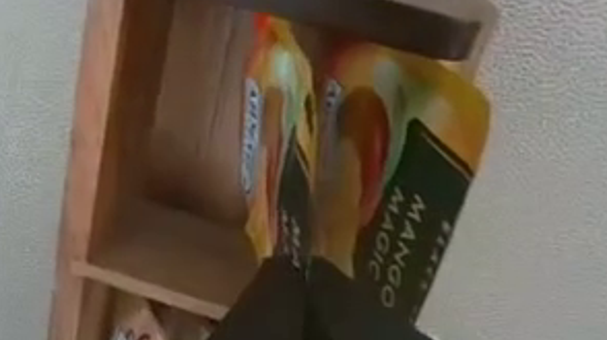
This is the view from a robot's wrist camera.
<question>Measure the spot at pixel column 449, row 46 to the orange-yellow tea sachet at pixel column 397, row 180, straight line. Give it in cm. Use a full sentence.</question>
<answer>The spot at pixel column 449, row 46 and the orange-yellow tea sachet at pixel column 397, row 180 are 2.4 cm apart.</answer>
<question>Hey, which is nearer the camera, the spot at pixel column 599, row 151 or the orange-yellow tea sachet at pixel column 397, row 180? Use a full sentence.</question>
<answer>Looking at the spot at pixel column 599, row 151 and the orange-yellow tea sachet at pixel column 397, row 180, what sits nearer the lens is the orange-yellow tea sachet at pixel column 397, row 180.</answer>
<question>in the picture how much farther away the spot at pixel column 525, row 64 is than the spot at pixel column 449, row 46
Give it in cm. Use a full sentence.</question>
<answer>Compared with the spot at pixel column 449, row 46, the spot at pixel column 525, row 64 is farther from the lens by 6.2 cm.</answer>
<question>Does the spot at pixel column 321, row 324 appear closer to the camera than the spot at pixel column 360, row 116 in this picture?</question>
<answer>Yes</answer>
<question>From where this photo was taken, how far away is the spot at pixel column 428, row 260, in cm? Use a full sentence.</question>
<answer>The camera is separated from the spot at pixel column 428, row 260 by 11.6 cm.</answer>
<question>What's the depth to the spot at pixel column 124, row 231, in cm? Use a full sentence.</question>
<answer>The image puts the spot at pixel column 124, row 231 at a depth of 17.3 cm.</answer>
